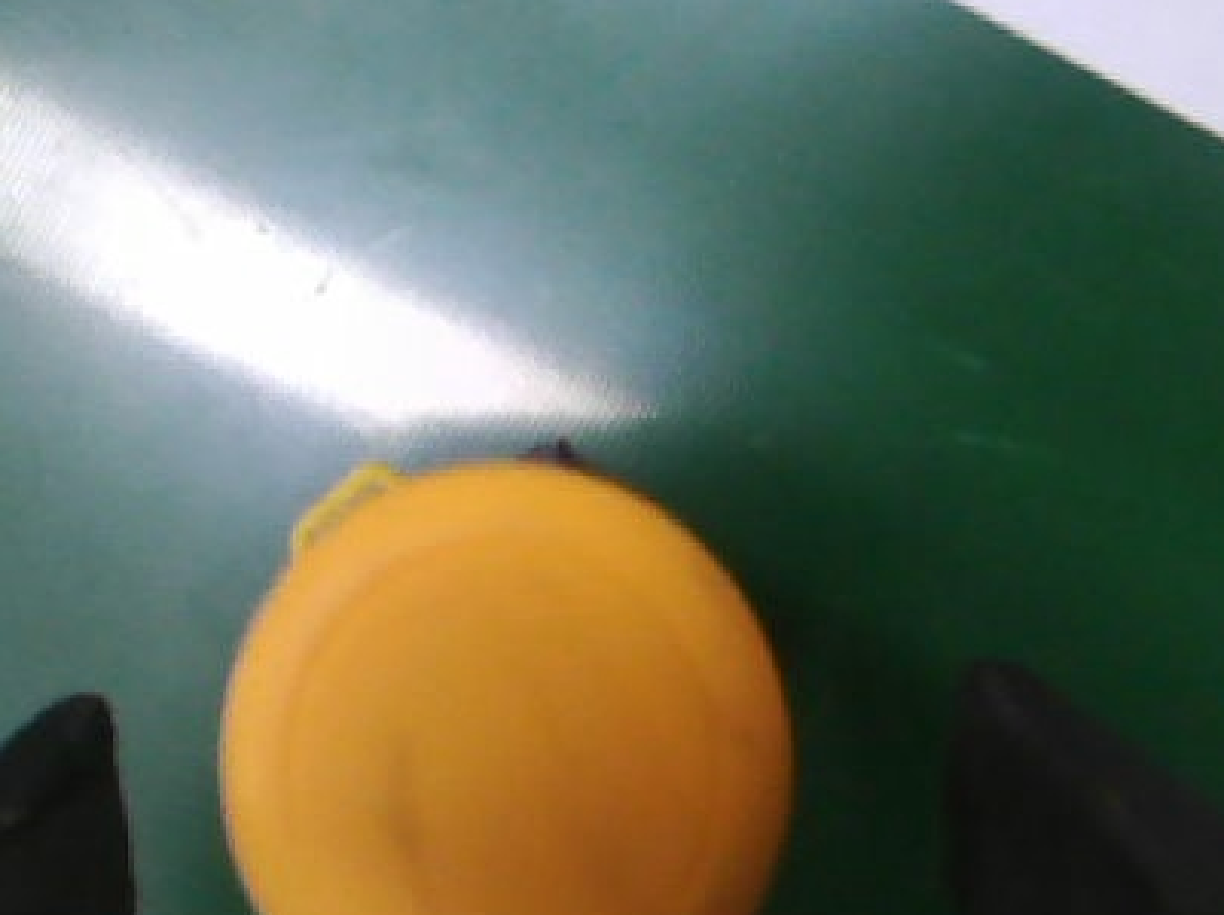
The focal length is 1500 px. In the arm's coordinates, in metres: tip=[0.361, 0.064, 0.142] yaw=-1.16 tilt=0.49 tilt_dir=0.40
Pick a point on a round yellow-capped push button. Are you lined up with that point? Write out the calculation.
Round yellow-capped push button: at (508, 754)
Where the gripper would land: (564, 800)
Error right in the picture ≈ -0.004 m
Error up in the picture ≈ 0.005 m
Picture right, in the arm's axes = (cos(yaw), sin(yaw)) = (cos(-1.16), sin(-1.16)) = (0.399, -0.917)
Picture up, in the arm's axes = (-sin(yaw), cos(yaw)) = (0.917, 0.399)
Move = error right × picture right + error up × picture up = -0.004 × (0.399, -0.917) + 0.005 × (0.917, 0.399) = (0.003, 0.006) m
Goal = tip + move = (0.361, 0.064) + (0.003, 0.006) = (0.364, 0.070) m
Distance to move = √(0.003² + 0.006²) = 0.007 m
Lined up (within 0.02 m)? 0.007 < 0.02, so yes
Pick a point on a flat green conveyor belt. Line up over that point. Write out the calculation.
Flat green conveyor belt: at (993, 361)
Where the gripper would land: (564, 800)
Error right in the picture ≈ 0.051 m
Error up in the picture ≈ 0.041 m
Picture right, in the arm's axes = (cos(yaw), sin(yaw)) = (cos(-1.16), sin(-1.16)) = (0.399, -0.917)
Picture up, in the arm's axes = (-sin(yaw), cos(yaw)) = (0.917, 0.399)
Move = error right × picture right + error up × picture up = 0.051 × (0.399, -0.917) + 0.041 × (0.917, 0.399) = (0.058, -0.030) m
Goal = tip + move = (0.361, 0.064) + (0.058, -0.030) = (0.419, 0.034) m
Distance to move = √(0.058² + (-0.030)²) = 0.065 m
Lined up to begin with (within 0.02 m)? 0.065 ≥ 0.02, so no
